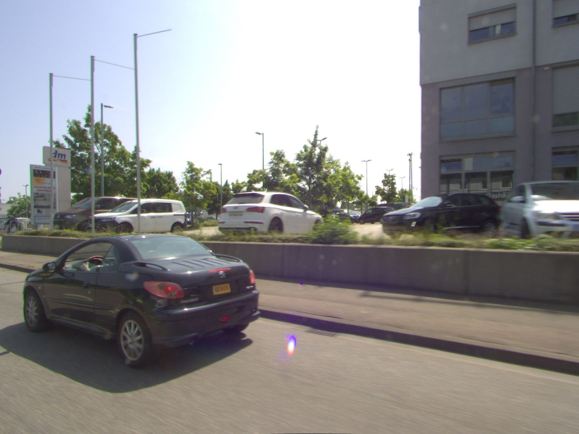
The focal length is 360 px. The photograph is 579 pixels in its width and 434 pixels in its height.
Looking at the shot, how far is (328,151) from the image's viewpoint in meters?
27.7

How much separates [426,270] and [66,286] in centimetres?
591

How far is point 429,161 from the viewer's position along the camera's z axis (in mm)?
16817

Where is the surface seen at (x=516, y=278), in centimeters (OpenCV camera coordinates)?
(397, 104, 598)

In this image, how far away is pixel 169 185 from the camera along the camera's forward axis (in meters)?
55.7

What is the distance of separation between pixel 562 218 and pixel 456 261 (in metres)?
2.19

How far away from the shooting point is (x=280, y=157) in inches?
967

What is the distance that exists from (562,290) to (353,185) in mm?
28576

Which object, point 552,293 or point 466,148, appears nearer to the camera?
point 552,293

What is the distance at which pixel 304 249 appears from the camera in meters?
8.47

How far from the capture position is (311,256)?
835 centimetres

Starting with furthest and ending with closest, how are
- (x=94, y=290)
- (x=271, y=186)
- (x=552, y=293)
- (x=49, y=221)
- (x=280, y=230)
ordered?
1. (x=271, y=186)
2. (x=49, y=221)
3. (x=280, y=230)
4. (x=552, y=293)
5. (x=94, y=290)

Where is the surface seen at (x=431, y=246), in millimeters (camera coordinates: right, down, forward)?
(2957, 596, 7223)

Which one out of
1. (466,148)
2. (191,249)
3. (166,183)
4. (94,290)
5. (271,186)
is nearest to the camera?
(94,290)

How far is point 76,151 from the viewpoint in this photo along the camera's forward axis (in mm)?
28135

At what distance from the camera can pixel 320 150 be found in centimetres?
2757

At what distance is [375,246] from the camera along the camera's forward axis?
25.0ft

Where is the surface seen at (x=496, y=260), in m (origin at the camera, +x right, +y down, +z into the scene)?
(3.72, 0.75, 6.17)

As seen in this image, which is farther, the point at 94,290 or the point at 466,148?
the point at 466,148

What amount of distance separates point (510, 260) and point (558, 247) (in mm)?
859

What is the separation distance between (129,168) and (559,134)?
2917cm

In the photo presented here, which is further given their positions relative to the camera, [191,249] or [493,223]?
[493,223]

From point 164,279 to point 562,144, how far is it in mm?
16872
